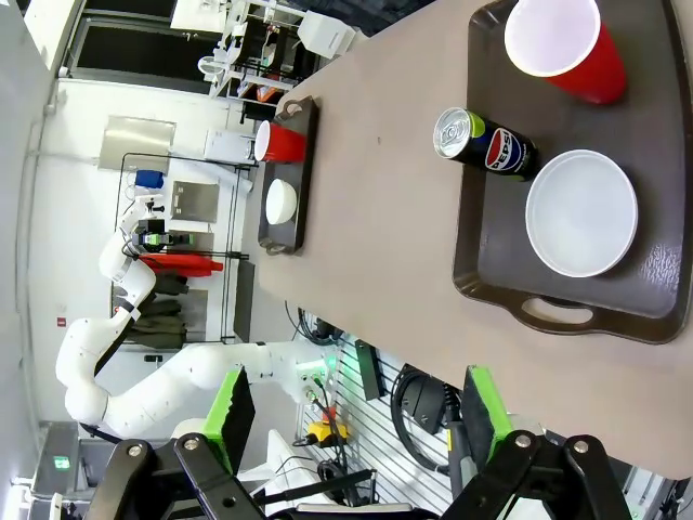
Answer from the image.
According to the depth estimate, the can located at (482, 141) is 0.34 m from the camera.
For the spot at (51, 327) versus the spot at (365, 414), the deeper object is the spot at (51, 327).
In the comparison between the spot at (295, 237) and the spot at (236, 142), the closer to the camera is the spot at (295, 237).
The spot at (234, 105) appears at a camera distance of 4.53 m.
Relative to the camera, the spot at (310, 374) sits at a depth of 1.05 m.
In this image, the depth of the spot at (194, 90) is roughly 4.20 m.
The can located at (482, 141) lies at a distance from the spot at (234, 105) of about 4.88 m.
